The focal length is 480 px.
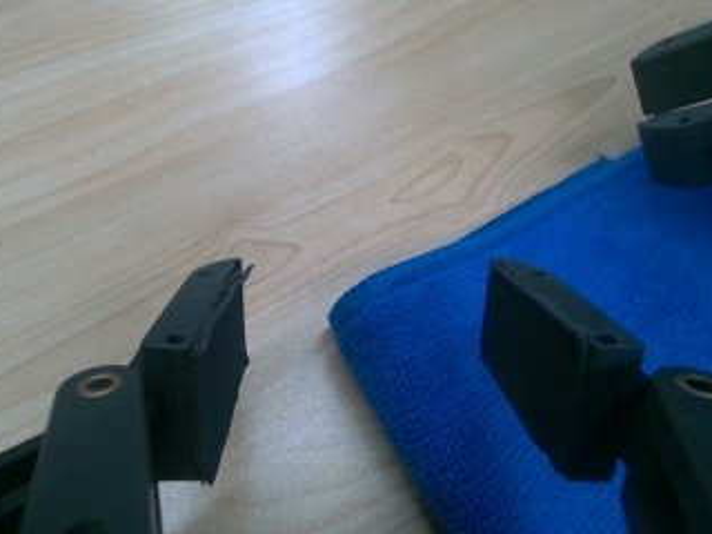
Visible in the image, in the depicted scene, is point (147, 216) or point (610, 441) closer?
point (610, 441)

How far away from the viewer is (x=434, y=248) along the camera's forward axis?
0.161 metres

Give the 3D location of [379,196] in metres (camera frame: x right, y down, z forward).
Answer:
(0.008, -0.024, 0.168)

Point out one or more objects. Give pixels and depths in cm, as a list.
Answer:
- towel (621, 256): 16.2 cm

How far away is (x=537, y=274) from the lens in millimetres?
95

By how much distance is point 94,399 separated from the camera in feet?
0.202

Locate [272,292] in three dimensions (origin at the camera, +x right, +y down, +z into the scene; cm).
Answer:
(-2.5, 0.8, 14.3)

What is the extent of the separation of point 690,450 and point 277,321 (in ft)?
0.332

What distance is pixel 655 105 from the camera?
18.3cm

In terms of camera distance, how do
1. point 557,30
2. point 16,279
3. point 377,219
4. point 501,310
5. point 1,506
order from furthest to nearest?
point 557,30 > point 377,219 > point 16,279 > point 501,310 > point 1,506

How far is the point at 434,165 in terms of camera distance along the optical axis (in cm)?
18.0

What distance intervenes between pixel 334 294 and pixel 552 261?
0.069 metres

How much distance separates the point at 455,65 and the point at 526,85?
0.031m

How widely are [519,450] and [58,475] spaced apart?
85 millimetres

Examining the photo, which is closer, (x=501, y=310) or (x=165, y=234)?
(x=501, y=310)

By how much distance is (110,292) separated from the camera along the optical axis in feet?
0.438

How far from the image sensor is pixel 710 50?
0.166 metres

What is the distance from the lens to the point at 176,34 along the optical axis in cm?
19.5
